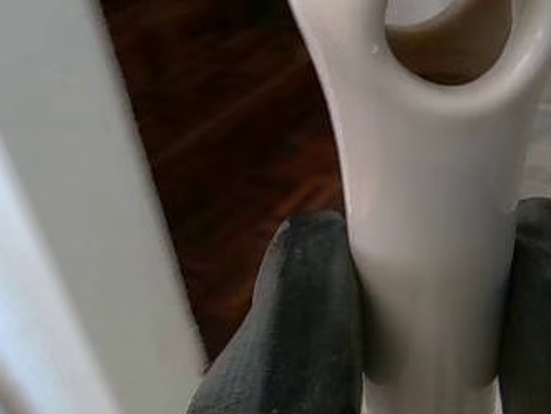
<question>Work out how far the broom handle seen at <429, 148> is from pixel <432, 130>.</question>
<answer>Around 0.2 centimeters.</answer>
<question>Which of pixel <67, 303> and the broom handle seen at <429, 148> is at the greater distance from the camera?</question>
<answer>It's pixel <67, 303>.</answer>
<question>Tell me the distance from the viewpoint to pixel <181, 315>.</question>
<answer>86.9 centimeters or so.</answer>
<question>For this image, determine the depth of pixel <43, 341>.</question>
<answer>Somewhere near 79.4 centimeters.</answer>
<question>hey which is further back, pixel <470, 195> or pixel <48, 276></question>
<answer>My answer is pixel <48, 276>.</answer>
